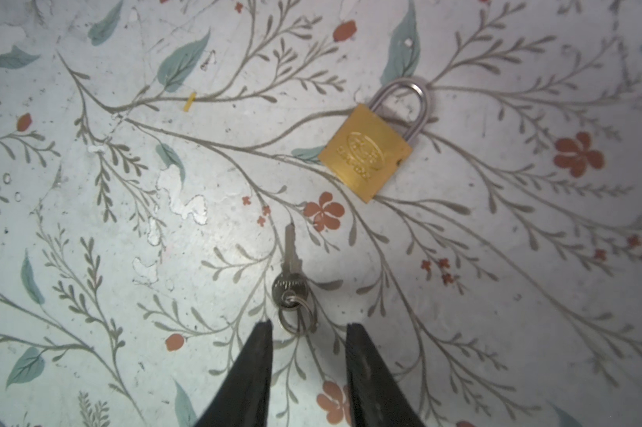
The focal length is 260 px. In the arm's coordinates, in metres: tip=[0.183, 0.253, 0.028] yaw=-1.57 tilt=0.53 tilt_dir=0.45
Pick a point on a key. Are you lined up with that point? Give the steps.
Key: pixel (290, 259)
Spot straight below the gripper: (315, 319)
Gap right in the picture: about -0.011 m
Gap up in the picture: about 0.023 m
Picture right, in the arm's axes = (cos(yaw), sin(yaw)) = (cos(-1.57), sin(-1.57)) = (0.001, -1.000)
Picture up, in the arm's axes = (-sin(yaw), cos(yaw)) = (1.000, 0.001)
Move = gap right * picture right + gap up * picture up = -0.011 * (0.001, -1.000) + 0.023 * (1.000, 0.001) = (0.023, 0.011) m
Goal = tip + move = (0.183, 0.253) + (0.023, 0.011) = (0.206, 0.264) m
Distance to move = sqrt(0.023^2 + 0.011^2) = 0.025 m
Lined up (within 0.02 m)? 0.025 >= 0.02, so no
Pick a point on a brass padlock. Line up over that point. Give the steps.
Brass padlock: pixel (365, 151)
Spot straight below the gripper: (315, 319)
Gap right in the picture: about 0.020 m
Gap up in the picture: about 0.063 m
Picture right, in the arm's axes = (cos(yaw), sin(yaw)) = (cos(-1.57), sin(-1.57)) = (0.001, -1.000)
Picture up, in the arm's axes = (-sin(yaw), cos(yaw)) = (1.000, 0.001)
Move = gap right * picture right + gap up * picture up = 0.020 * (0.001, -1.000) + 0.063 * (1.000, 0.001) = (0.063, -0.020) m
Goal = tip + move = (0.183, 0.253) + (0.063, -0.020) = (0.246, 0.233) m
Distance to move = sqrt(0.063^2 + (-0.020)^2) = 0.066 m
Lined up before moving (within 0.02 m)? 0.066 >= 0.02, so no
